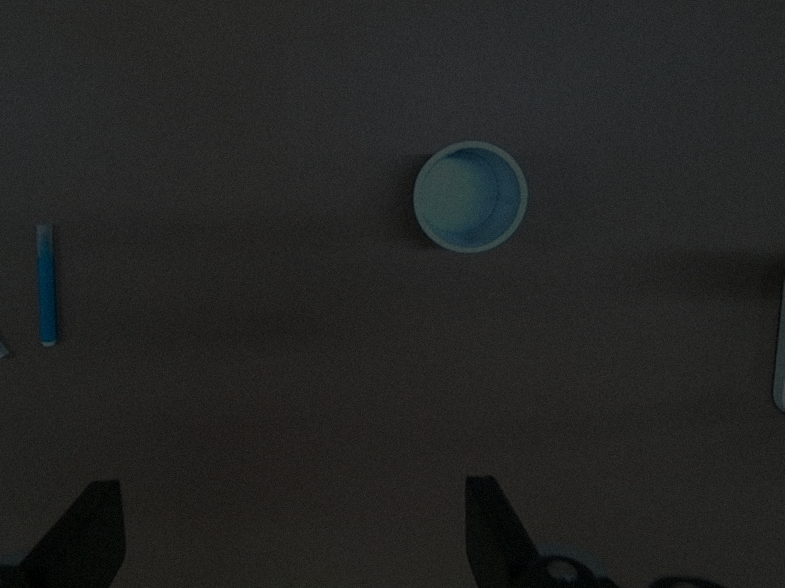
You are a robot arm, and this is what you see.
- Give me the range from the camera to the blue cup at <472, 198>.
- 55.6 centimeters
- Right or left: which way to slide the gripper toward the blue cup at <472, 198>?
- right
